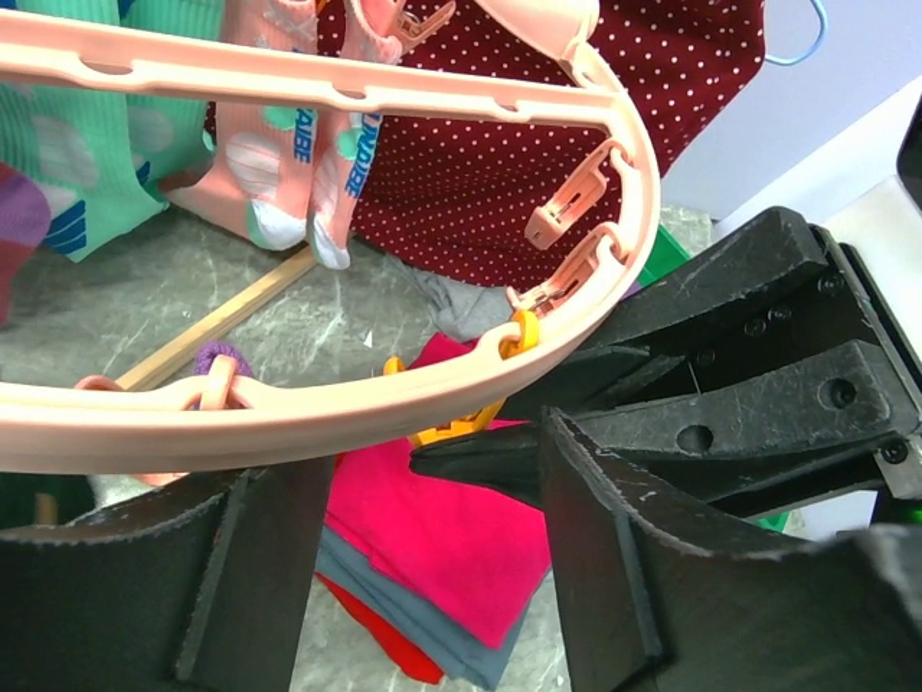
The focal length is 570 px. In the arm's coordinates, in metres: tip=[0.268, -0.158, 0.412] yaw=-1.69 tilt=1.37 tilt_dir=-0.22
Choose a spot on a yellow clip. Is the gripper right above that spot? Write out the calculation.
Yellow clip: pixel (526, 342)
Spot straight below the gripper: (247, 561)
Offset right in the image ≈ 0.008 m
Offset up in the image ≈ 0.009 m
Image right, in the arm's axes = (cos(yaw), sin(yaw)) = (cos(-1.69), sin(-1.69)) = (-0.119, -0.993)
Image up, in the arm's axes = (-sin(yaw), cos(yaw)) = (0.993, -0.119)
Move = offset right × image right + offset up × image up = 0.008 × (-0.119, -0.993) + 0.009 × (0.993, -0.119) = (0.008, -0.009) m
Goal = tip + move = (0.268, -0.158) + (0.008, -0.009) = (0.276, -0.167) m
Length of the move = √(0.008² + (-0.009)²) = 0.012 m
Lined up (within 0.02 m)? 0.012 < 0.02, so yes
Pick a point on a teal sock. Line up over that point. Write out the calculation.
Teal sock: pixel (62, 136)
Spot straight below the gripper: (247, 561)
Offset right in the image ≈ -0.186 m
Offset up in the image ≈ 0.249 m
Image right, in the arm's axes = (cos(yaw), sin(yaw)) = (cos(-1.69), sin(-1.69)) = (-0.119, -0.993)
Image up, in the arm's axes = (-sin(yaw), cos(yaw)) = (0.993, -0.119)
Move = offset right × image right + offset up × image up = -0.186 × (-0.119, -0.993) + 0.249 × (0.993, -0.119) = (0.269, 0.155) m
Goal = tip + move = (0.268, -0.158) + (0.269, 0.155) = (0.537, -0.003) m
Length of the move = √(0.269² + 0.155²) = 0.310 m
Lined up to begin with (within 0.02 m)? 0.310 ≥ 0.02, so no
